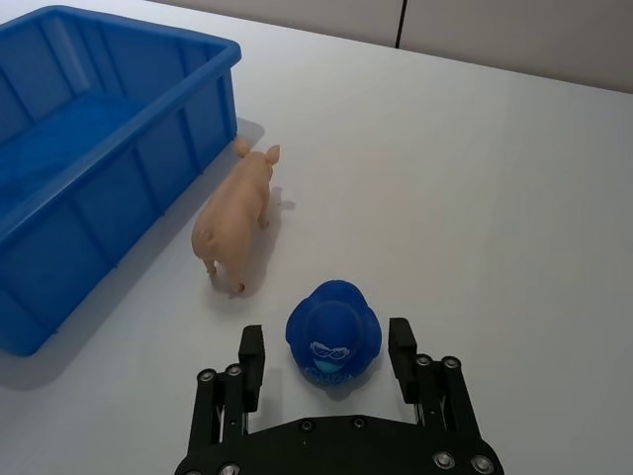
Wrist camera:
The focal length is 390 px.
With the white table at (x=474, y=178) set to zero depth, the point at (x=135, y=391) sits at -112 mm.
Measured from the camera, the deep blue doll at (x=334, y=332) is 162 mm away.
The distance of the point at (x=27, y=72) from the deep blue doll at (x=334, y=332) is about 322 mm.
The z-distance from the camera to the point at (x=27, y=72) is 304 mm.
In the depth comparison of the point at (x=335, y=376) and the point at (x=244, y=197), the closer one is the point at (x=335, y=376).
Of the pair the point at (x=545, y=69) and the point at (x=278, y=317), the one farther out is the point at (x=545, y=69).
